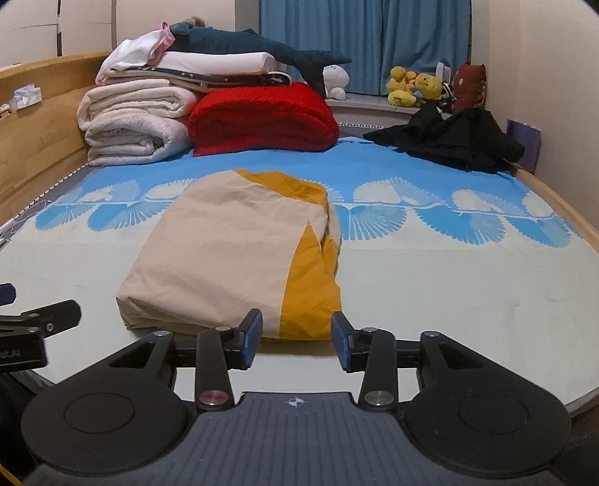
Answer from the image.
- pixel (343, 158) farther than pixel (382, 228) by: 36.1 cm
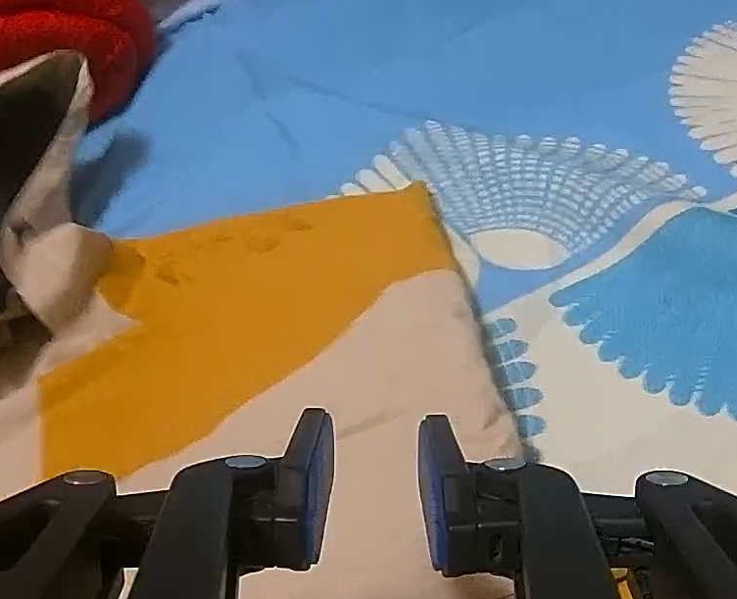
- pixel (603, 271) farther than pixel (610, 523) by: 28.6 cm
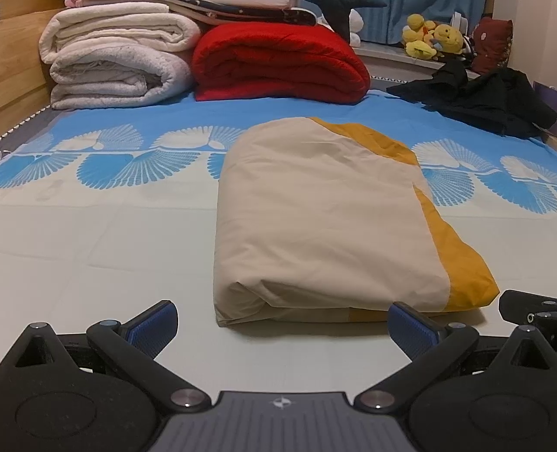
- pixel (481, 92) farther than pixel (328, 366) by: 70.8 cm
